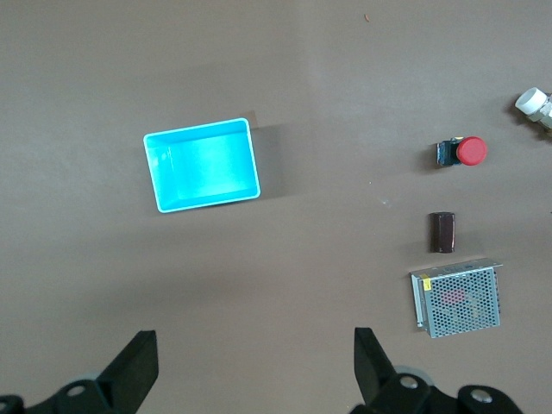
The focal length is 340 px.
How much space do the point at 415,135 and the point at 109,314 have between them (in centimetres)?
57.3

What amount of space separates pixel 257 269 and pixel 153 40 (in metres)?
0.385

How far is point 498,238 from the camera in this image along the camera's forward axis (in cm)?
53.5

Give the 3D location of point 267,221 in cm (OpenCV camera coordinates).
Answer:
(-1.7, 1.7, 53.2)

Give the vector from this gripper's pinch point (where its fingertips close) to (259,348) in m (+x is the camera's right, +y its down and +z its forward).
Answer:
(-0.023, 0.170, 0.399)

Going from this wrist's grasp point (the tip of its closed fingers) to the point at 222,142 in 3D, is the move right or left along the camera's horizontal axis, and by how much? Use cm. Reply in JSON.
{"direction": "left", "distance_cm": 7.7}

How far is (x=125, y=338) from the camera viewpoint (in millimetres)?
562

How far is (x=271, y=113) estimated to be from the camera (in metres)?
0.509

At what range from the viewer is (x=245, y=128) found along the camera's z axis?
0.497 metres

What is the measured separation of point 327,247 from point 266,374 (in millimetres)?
246

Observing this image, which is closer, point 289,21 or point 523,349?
point 289,21

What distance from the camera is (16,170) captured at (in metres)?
0.523

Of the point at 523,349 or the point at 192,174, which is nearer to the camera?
the point at 192,174

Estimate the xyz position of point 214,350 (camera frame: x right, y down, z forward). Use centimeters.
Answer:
(-10.9, 23.7, 56.5)

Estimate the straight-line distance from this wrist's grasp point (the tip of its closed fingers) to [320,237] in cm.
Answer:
38.0

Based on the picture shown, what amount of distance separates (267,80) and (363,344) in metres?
0.448

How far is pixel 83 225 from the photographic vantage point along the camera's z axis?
0.535 m

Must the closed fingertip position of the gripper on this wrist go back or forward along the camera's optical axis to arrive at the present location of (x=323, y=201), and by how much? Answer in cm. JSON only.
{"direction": "forward", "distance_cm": 36.3}

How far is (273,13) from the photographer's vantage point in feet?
1.604

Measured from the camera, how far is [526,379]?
0.569 meters

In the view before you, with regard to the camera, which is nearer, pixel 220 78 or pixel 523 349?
pixel 220 78

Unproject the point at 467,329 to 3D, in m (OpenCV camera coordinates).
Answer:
(0.297, 0.186, 0.520)

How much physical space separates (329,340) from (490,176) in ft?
1.211

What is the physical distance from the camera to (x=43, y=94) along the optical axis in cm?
50.6

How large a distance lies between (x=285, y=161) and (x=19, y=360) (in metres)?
0.566
